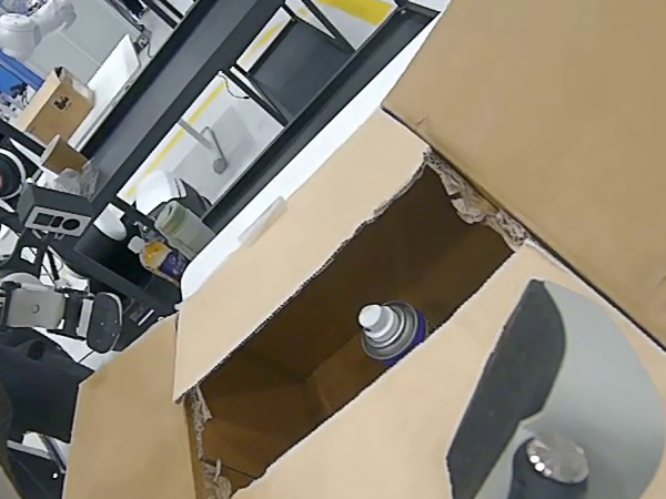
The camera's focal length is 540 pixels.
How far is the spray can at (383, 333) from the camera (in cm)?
32.2
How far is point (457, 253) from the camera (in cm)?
46.2
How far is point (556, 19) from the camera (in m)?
0.261
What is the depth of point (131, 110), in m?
0.949
